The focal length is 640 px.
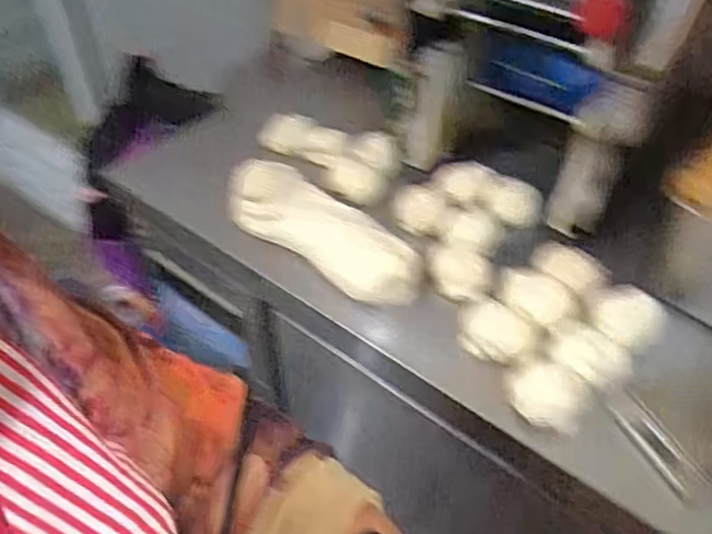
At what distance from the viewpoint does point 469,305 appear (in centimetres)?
72.0

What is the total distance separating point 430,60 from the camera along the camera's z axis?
0.846 m

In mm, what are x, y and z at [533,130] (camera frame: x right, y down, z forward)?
(250, -192, 897)

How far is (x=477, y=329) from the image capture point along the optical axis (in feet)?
2.282

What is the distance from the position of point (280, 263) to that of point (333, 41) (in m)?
0.589

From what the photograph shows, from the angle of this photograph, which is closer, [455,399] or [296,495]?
[296,495]

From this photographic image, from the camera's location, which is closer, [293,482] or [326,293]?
[293,482]

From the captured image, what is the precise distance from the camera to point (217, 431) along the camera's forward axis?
33.7cm

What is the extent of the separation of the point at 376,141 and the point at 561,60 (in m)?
0.276

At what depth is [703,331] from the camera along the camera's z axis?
0.694 m

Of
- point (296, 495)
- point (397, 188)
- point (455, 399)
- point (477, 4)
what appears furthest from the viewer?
point (397, 188)

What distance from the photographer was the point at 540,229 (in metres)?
0.804

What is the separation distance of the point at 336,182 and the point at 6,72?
1056mm

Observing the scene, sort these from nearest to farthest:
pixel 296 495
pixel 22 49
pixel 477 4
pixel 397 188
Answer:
pixel 296 495, pixel 477 4, pixel 397 188, pixel 22 49

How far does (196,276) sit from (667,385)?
630mm

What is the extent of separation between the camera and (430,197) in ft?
2.701

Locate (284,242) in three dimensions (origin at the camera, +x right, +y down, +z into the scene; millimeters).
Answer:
(-87, -30, 789)

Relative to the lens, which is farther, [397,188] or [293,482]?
[397,188]

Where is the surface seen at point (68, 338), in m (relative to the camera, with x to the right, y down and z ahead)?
(-0.115, 0.029, 0.260)

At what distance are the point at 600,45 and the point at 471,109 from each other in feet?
0.806

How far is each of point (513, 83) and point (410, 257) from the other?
278 millimetres

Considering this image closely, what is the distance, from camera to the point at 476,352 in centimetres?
68.6

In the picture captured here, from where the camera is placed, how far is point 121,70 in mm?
1408
